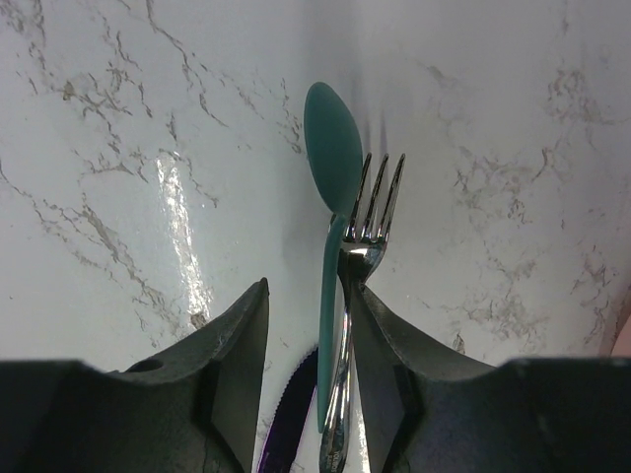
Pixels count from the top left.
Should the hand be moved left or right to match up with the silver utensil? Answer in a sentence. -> Relative to my fingers, the silver utensil is on my right.
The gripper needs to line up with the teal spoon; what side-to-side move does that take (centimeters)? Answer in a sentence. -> With respect to the gripper tips, the lateral displacement of the teal spoon is 0.8cm right.
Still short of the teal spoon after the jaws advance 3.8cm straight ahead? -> No
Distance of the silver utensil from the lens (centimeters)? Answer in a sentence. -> The image puts the silver utensil at a depth of 17.1cm.
